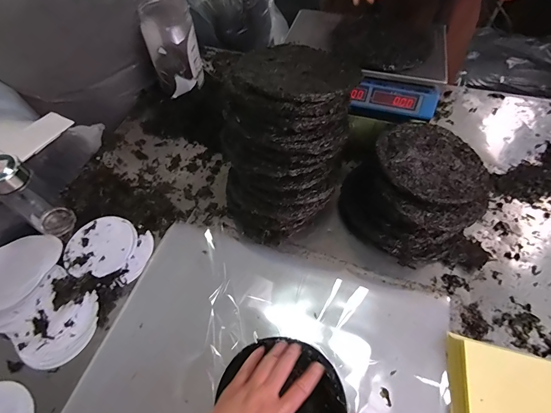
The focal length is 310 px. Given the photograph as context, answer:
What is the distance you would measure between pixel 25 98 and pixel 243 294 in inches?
33.11

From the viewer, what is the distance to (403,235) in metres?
0.568

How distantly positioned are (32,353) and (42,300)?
0.268ft

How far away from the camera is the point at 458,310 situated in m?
0.534

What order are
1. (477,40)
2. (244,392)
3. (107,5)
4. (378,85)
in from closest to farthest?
(244,392) < (378,85) < (107,5) < (477,40)

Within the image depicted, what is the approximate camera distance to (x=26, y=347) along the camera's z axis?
500mm

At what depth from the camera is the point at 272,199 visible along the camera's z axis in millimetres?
559

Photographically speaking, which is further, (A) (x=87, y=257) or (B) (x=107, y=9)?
(B) (x=107, y=9)

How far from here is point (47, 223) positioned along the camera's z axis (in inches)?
24.58

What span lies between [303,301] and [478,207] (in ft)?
1.096

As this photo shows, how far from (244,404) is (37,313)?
39.7cm

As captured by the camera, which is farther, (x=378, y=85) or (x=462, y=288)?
(x=378, y=85)

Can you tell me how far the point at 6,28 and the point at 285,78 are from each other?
2.250 feet

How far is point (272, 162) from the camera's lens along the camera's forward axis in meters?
0.516

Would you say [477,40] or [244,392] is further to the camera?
[477,40]

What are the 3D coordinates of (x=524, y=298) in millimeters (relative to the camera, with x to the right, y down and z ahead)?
(433, 159, 545)

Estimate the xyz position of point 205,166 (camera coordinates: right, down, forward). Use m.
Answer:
(-0.162, -0.092, 0.725)

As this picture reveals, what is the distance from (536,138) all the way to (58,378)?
1.115 metres

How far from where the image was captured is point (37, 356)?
19.38 inches

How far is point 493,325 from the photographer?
0.521 m

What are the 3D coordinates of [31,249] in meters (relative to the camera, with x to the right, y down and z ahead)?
(-0.458, 0.080, 0.587)

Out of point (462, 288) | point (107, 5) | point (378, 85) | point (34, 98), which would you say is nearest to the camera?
point (462, 288)

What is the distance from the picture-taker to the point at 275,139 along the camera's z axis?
0.481 meters
